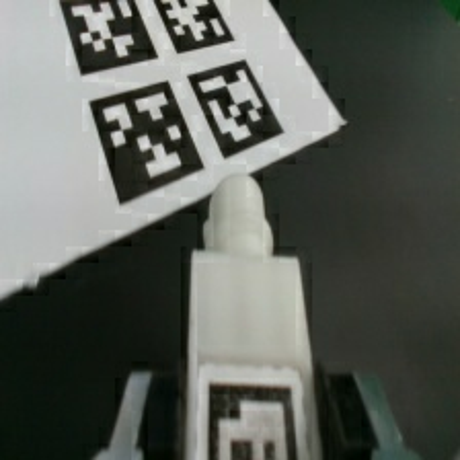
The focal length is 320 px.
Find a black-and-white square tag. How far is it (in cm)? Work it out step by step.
Pixel: (146, 142)
Opposite edges: (105, 152), (185, 126)
Apparent size = √((185 - 105)² + (152 - 126)²) = 84 px
Real size ≈ 4.5 cm
Depth = focal length · real size / apparent size = 320 · 4.5 / 84 = 17.1 cm
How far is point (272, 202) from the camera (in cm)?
18.2
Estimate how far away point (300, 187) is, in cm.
19.3
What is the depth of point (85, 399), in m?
0.120
